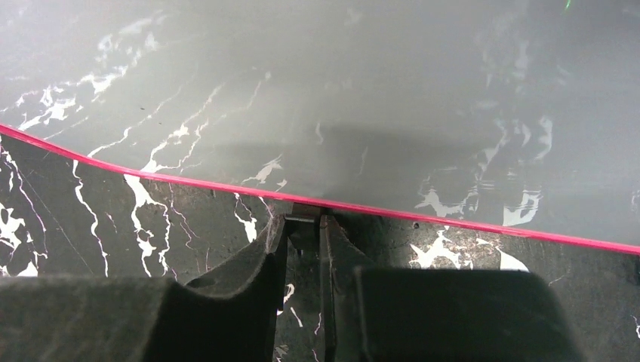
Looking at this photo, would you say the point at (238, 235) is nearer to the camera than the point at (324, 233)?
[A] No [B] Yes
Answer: [A]
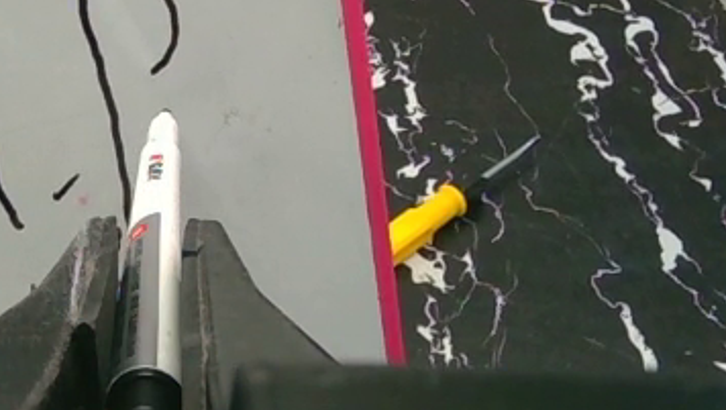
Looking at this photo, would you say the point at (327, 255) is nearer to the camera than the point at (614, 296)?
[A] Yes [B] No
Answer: [A]
